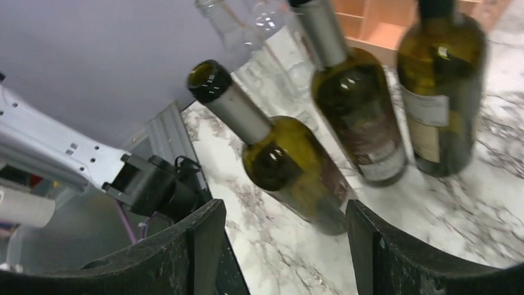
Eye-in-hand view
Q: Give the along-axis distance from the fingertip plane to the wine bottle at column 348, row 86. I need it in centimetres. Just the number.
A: 13.6
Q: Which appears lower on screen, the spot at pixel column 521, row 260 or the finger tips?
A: the spot at pixel column 521, row 260
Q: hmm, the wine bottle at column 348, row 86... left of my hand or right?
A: right
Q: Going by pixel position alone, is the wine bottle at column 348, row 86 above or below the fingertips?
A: above
